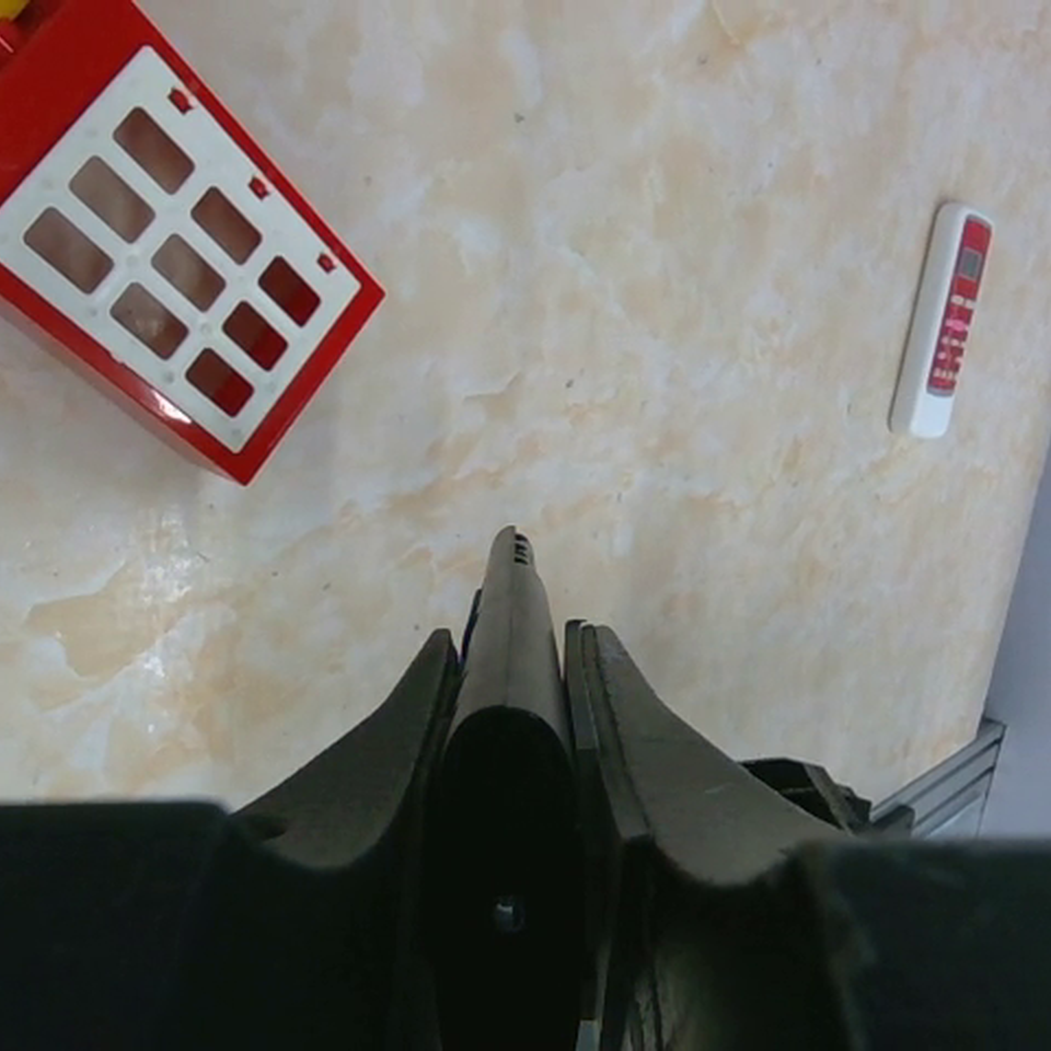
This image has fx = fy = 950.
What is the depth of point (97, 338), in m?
0.201
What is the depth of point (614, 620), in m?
0.417
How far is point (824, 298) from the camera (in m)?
0.475
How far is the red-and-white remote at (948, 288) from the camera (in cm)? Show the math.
Actual size ≈ 13.2 cm
Endpoints: (915, 434), (968, 205)
Size in pixels = √((968 − 915)² + (434 − 205)²) = 235 px
Distance = focal length × actual size / size in pixels = 950 × 13.2 / 235 = 53.4 cm
